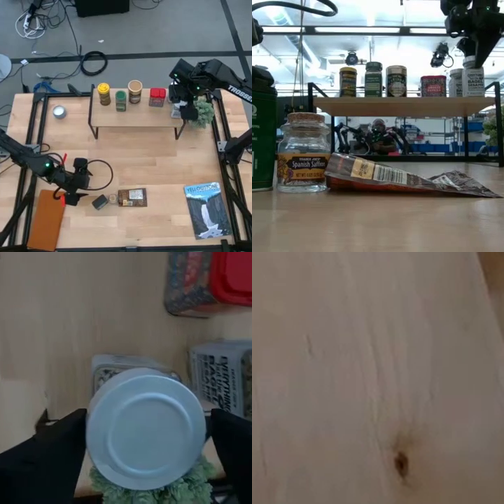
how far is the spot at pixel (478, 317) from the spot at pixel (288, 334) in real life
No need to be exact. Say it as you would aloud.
six centimetres

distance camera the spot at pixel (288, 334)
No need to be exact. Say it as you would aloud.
sixteen centimetres

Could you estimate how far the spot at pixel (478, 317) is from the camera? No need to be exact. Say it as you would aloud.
sixteen centimetres

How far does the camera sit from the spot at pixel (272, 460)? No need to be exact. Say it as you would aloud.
sixteen centimetres

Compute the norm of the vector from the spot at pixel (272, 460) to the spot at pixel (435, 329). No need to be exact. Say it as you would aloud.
six centimetres

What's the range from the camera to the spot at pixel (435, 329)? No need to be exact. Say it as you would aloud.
sixteen centimetres

